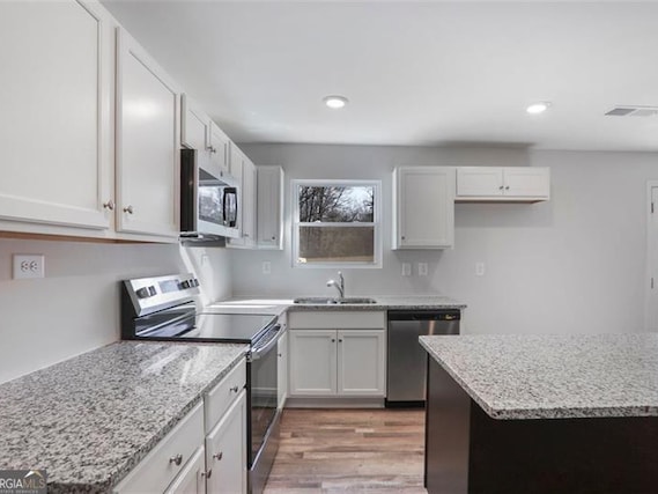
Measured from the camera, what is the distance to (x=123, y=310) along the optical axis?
5.93 ft

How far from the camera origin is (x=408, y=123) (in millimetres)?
2902

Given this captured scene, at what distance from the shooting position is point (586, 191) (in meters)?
3.57

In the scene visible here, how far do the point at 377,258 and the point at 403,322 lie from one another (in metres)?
0.85

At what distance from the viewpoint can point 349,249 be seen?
3636mm

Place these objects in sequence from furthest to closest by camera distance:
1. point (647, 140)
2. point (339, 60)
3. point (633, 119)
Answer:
1. point (647, 140)
2. point (633, 119)
3. point (339, 60)

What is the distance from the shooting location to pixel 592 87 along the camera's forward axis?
7.27 ft

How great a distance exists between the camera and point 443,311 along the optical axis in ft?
9.55

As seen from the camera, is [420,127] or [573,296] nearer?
[420,127]

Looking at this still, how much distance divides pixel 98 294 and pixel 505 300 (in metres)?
3.46

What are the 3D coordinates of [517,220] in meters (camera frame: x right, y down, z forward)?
(1.95, -0.27, 3.57)

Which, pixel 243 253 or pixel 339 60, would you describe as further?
pixel 243 253

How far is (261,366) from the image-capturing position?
1975mm

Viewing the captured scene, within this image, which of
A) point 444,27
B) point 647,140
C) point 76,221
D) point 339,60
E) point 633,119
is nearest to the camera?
point 76,221

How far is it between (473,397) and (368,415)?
2.01 m

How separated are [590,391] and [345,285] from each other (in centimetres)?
260

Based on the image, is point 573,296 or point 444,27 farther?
point 573,296

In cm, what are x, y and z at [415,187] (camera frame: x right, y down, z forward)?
(80, -54, 322)

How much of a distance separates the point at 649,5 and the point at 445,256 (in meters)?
2.37

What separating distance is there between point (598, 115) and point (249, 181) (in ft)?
9.25

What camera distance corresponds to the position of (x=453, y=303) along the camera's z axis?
9.64ft

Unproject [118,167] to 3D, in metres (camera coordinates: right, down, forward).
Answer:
(-0.72, -0.27, 1.25)

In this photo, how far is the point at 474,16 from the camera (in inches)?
62.2
